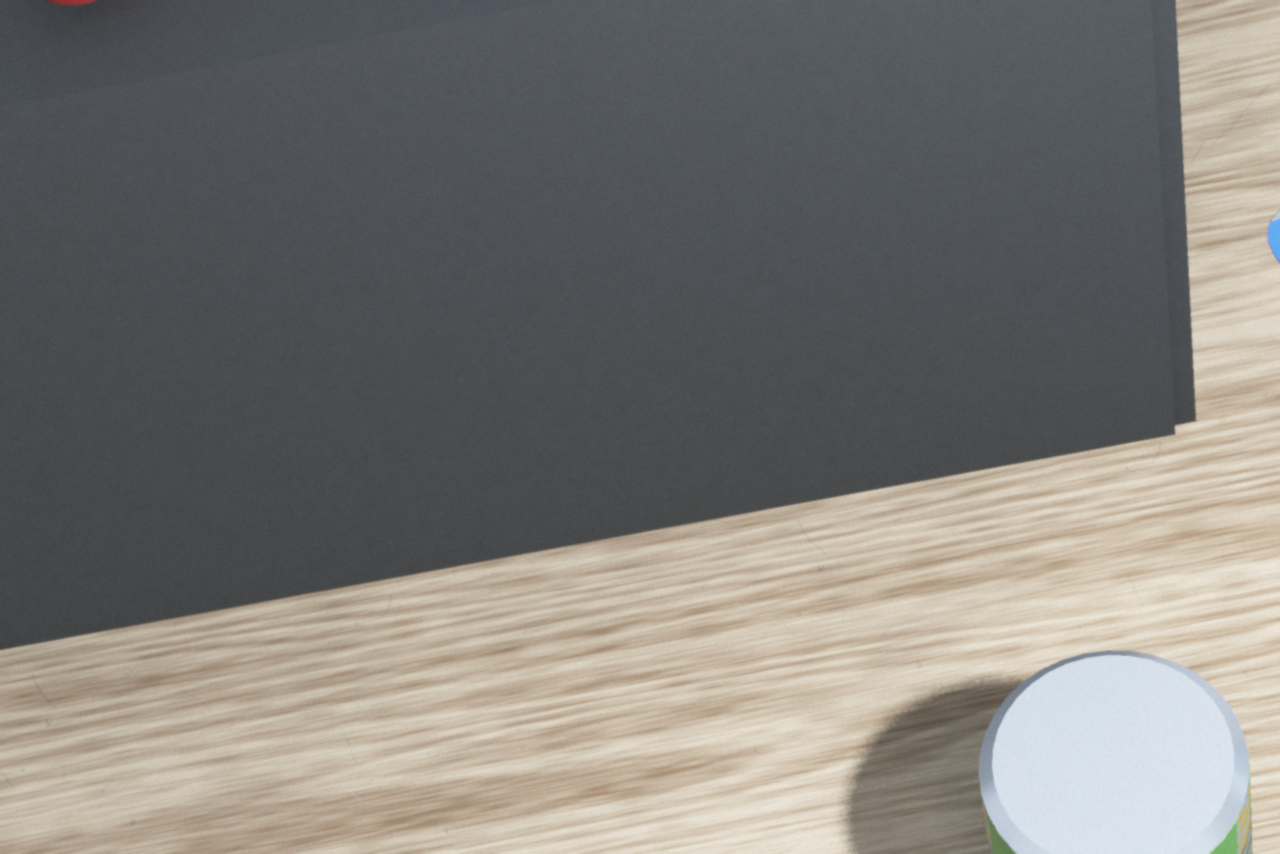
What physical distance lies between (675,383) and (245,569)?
15.7cm

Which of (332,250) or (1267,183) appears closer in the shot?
(332,250)

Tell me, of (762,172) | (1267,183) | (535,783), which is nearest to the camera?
(762,172)

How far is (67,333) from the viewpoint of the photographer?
1222mm

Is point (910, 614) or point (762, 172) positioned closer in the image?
point (762, 172)

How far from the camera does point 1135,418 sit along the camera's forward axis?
133.1 cm

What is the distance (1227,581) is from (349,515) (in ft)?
0.90

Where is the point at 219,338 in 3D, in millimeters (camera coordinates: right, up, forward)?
(-123, 26, 1234)

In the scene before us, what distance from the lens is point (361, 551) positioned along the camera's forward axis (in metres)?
1.34

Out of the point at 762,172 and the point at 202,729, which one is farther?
the point at 202,729

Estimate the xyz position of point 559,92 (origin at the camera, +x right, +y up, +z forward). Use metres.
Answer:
(-0.022, 0.092, 1.160)

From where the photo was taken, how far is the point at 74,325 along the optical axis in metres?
1.22

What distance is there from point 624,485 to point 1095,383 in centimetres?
15.0

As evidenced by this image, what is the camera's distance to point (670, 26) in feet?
3.75

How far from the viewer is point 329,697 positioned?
133.2 cm

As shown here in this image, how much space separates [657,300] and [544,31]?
0.13 m

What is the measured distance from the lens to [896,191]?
3.993ft

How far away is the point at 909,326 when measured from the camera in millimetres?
1274

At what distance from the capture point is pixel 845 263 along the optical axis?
4.078 feet

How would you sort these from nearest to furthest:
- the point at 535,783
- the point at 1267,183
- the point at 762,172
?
1. the point at 762,172
2. the point at 535,783
3. the point at 1267,183

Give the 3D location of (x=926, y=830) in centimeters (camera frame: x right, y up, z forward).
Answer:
(8.7, -12.2, 127.8)

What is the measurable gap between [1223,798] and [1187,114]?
335 millimetres

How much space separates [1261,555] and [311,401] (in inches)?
11.78
